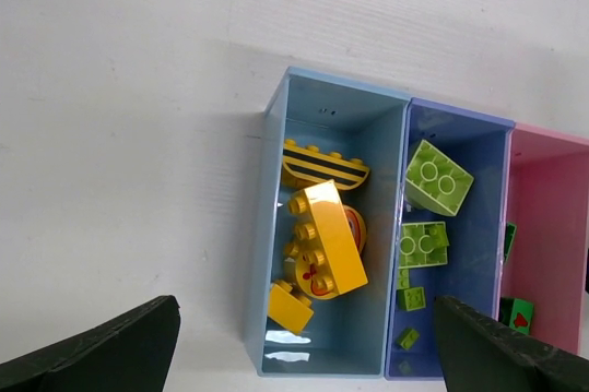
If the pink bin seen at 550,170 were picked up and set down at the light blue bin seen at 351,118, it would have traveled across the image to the left.
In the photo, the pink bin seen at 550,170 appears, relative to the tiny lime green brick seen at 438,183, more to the right.
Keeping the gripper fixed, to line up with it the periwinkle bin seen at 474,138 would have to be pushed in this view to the left.
